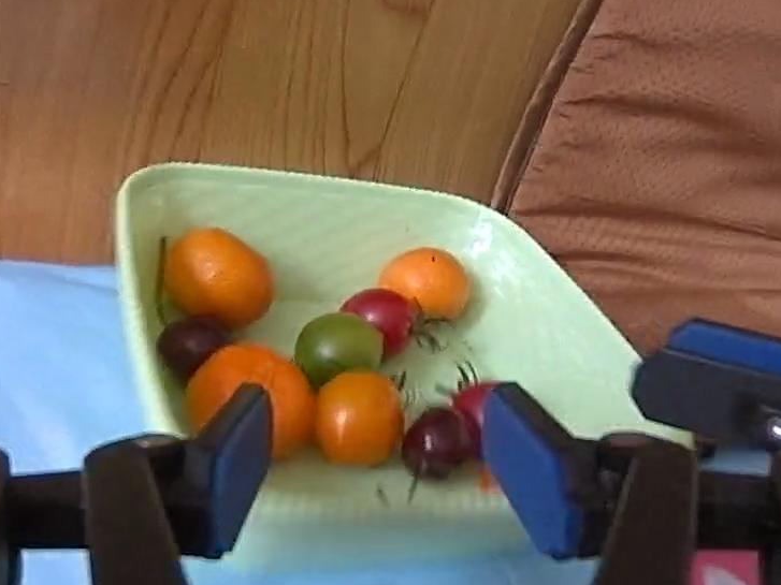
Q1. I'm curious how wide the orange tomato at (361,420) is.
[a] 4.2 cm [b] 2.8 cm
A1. [b] 2.8 cm

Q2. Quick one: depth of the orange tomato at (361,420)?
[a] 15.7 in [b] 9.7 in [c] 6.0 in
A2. [b] 9.7 in

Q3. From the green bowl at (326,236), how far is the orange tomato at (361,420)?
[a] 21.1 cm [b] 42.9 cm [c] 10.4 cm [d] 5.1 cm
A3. [c] 10.4 cm

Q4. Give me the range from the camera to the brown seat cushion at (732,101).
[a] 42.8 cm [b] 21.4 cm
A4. [a] 42.8 cm

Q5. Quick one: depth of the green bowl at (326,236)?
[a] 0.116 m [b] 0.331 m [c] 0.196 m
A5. [b] 0.331 m

